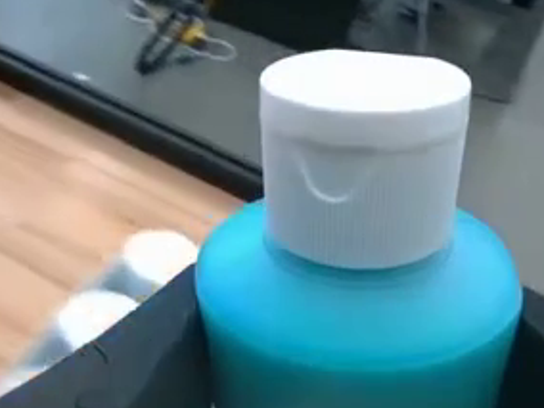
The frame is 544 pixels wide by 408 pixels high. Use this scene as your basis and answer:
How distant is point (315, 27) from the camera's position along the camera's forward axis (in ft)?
7.901

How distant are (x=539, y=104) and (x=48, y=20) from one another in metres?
1.959

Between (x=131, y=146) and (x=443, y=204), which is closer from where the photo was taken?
(x=443, y=204)

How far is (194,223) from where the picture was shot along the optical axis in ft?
1.324

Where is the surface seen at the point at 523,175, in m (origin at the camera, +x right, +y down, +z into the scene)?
(0.882, -0.100, 2.136)

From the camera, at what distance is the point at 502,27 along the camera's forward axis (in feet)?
8.253

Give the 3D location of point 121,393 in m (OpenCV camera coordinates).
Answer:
(-0.015, 0.020, 0.064)

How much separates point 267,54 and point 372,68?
2.379 meters

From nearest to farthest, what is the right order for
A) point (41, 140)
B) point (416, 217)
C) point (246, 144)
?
point (416, 217)
point (41, 140)
point (246, 144)

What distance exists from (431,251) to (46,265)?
31.1 cm

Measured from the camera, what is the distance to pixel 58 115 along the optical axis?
461 mm

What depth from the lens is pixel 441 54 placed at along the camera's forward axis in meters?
2.635

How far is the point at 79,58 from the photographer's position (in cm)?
213.4

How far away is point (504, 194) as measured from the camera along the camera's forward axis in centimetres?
201.9

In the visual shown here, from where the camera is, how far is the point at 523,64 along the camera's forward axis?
8.400 feet

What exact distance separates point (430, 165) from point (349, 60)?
21 mm

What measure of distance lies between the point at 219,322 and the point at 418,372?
26mm

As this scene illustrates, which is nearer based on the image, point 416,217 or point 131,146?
point 416,217

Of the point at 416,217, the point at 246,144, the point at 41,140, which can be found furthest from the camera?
the point at 246,144

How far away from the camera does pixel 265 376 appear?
7.8 centimetres

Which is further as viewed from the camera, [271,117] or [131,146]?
[131,146]

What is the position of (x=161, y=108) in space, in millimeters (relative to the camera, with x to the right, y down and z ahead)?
(-344, -299, 1988)

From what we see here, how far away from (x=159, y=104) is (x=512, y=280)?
198.5 cm
